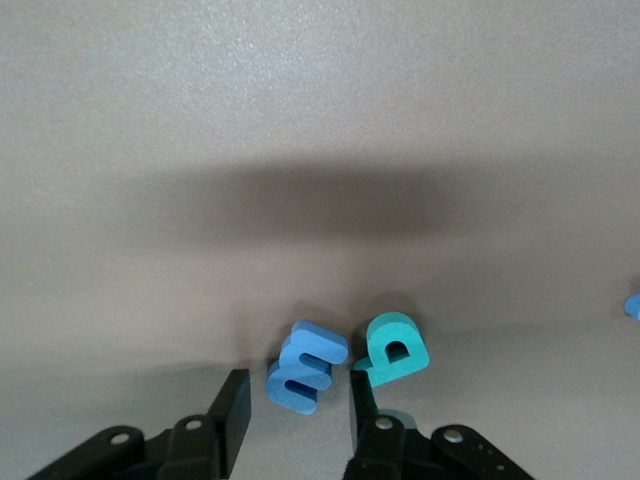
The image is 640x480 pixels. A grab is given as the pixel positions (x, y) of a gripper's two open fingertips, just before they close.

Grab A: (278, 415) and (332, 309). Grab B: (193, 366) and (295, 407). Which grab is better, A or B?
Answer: A

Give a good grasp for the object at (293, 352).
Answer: [[251, 343], [353, 385]]

